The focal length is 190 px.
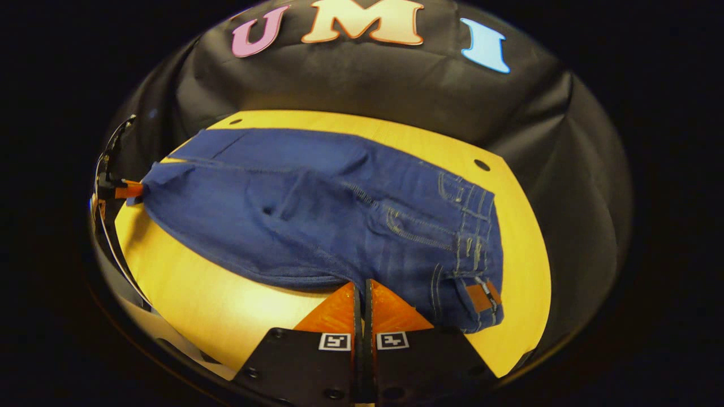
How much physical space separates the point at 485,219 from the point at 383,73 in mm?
544

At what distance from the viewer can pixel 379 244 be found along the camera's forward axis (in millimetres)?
219

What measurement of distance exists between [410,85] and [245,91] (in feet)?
2.17

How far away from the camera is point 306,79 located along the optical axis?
46.4cm

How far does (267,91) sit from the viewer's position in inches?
19.82

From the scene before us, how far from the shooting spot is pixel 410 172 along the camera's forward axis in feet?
1.10

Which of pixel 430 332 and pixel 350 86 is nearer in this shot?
pixel 430 332

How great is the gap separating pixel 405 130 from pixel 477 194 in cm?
35.2

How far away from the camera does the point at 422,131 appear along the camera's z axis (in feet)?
1.84

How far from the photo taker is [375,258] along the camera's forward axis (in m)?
0.20

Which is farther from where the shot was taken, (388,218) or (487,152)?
(487,152)

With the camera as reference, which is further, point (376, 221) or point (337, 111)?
point (337, 111)

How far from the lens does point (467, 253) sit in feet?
0.72

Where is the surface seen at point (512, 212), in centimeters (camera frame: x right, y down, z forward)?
(35.7, 1.2, 32.6)

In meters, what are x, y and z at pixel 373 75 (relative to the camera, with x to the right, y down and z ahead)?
(0.037, -0.477, 0.431)

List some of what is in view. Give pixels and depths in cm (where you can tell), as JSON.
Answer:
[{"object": "black cloth wall", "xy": [362, 79], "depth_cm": 45.0}, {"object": "table", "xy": [226, 305]}]

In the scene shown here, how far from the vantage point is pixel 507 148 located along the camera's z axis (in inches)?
20.69

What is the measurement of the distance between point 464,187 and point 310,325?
0.36m
